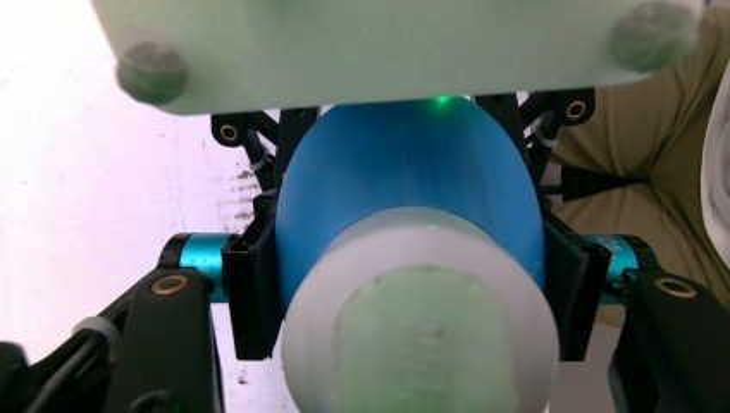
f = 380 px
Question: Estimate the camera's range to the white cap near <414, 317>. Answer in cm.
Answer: 5.6

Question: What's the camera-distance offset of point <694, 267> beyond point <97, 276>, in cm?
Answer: 5.6

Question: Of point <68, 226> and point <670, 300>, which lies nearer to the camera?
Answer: point <670, 300>

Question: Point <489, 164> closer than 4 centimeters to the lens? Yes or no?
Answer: no

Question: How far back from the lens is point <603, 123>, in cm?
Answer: 42.2

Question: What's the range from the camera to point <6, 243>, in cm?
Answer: 34.2

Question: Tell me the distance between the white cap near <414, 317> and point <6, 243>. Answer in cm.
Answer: 44.4

